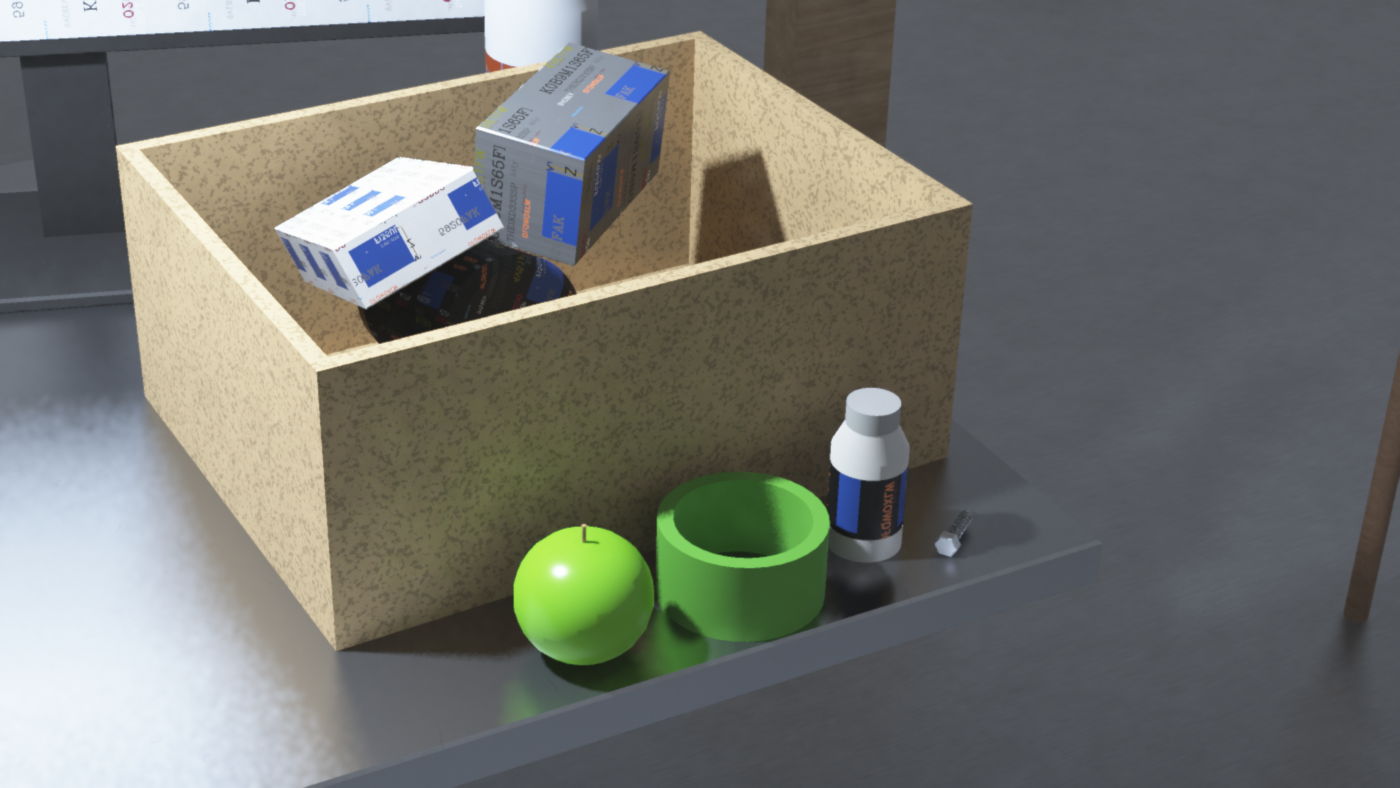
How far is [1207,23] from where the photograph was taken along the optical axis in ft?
13.650

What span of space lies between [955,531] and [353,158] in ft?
1.440

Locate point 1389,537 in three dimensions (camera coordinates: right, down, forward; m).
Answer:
(0.832, 0.173, 2.690)

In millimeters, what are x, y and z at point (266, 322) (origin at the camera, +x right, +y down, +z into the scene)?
(-221, -36, 1137)

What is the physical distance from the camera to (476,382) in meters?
1.141

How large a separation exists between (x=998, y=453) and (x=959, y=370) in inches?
8.34

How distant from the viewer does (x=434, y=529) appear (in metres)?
1.170

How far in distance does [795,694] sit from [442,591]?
1.247 metres

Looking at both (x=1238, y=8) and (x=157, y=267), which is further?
(x=1238, y=8)

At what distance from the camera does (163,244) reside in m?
1.269

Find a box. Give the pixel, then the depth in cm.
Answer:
(572, 150), 126.9 cm

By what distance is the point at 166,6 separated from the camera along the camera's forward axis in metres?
1.479

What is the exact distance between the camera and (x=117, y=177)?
1.542m

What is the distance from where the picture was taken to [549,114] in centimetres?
130.1

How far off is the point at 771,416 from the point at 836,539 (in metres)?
0.079

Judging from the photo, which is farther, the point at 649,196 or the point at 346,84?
the point at 346,84

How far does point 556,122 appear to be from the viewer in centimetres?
129.4
